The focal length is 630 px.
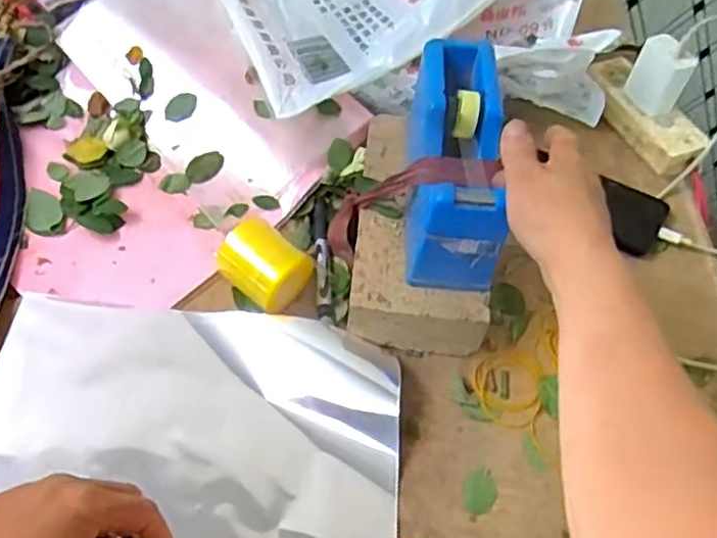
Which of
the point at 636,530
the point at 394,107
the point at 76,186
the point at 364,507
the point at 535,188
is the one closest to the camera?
the point at 636,530

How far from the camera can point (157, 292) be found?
0.545 m

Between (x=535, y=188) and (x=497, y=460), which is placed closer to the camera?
(x=535, y=188)

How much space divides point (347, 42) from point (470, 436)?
0.414m

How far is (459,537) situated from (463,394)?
0.374ft

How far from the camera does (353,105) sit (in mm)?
647

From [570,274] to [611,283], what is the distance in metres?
0.022

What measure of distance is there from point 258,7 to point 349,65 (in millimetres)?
118

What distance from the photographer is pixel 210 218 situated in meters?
0.600

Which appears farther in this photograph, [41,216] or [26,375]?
[41,216]

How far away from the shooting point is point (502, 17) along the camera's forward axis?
2.357ft

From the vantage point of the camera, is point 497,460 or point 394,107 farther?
point 394,107

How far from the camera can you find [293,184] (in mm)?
615

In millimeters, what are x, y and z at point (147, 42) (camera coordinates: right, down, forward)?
(-218, -233, 652)

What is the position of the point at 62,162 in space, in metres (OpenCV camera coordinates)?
(-0.290, -0.104, 0.611)

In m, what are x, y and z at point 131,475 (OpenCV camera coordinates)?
(-0.165, 0.150, 0.447)

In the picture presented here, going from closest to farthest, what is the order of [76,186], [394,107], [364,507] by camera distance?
1. [364,507]
2. [76,186]
3. [394,107]

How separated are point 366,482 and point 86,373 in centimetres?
23.5

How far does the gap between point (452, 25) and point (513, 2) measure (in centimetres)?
9.7

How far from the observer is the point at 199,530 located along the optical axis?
429mm

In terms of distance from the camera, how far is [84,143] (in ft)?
2.060

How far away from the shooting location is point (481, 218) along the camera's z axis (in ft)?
1.507

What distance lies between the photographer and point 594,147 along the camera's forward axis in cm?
71.1
